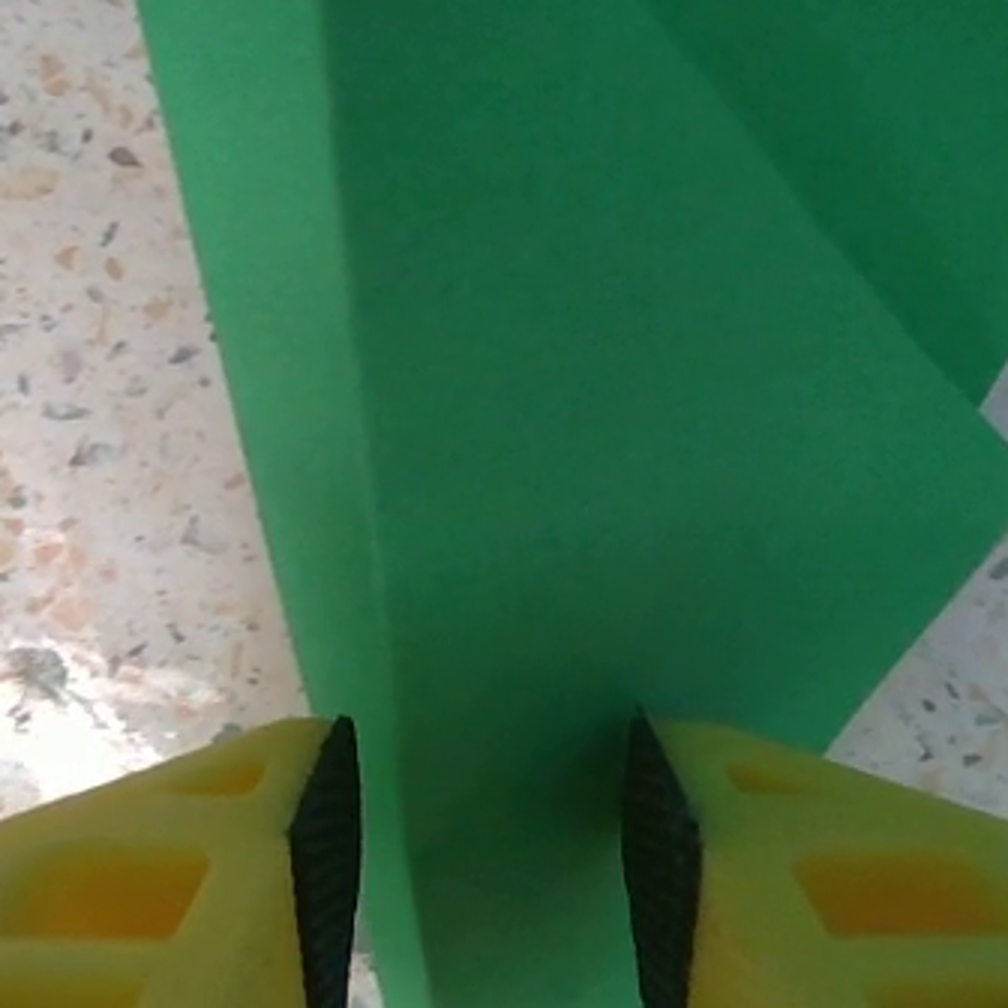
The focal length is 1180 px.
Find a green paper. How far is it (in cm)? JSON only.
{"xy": [601, 451], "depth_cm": 10.2}
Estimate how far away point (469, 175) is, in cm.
9.8
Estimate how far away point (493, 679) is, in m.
0.10
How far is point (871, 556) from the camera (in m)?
0.11
